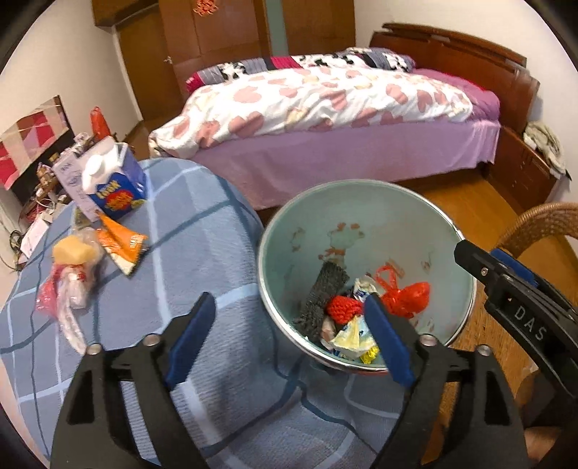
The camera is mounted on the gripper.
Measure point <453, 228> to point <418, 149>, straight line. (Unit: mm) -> Estimated: 854 millimetres.
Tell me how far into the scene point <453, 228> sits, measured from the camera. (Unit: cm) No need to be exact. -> That's 20 centimetres.
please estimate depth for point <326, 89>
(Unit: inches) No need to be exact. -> 26 inches, roughly.
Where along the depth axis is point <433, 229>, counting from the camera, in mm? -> I'd estimate 228 millimetres.
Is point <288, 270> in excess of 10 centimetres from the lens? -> yes
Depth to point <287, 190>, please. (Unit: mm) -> Close to 837 millimetres.
